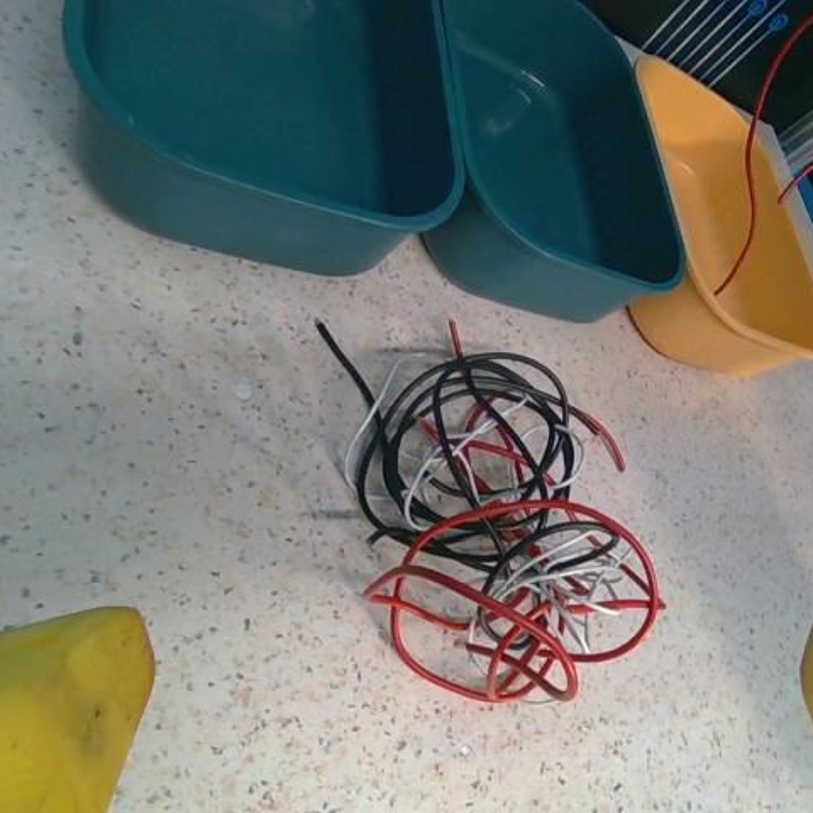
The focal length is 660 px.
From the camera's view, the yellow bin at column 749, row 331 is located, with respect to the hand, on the right.
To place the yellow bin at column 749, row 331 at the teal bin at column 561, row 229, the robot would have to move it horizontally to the left in the image.
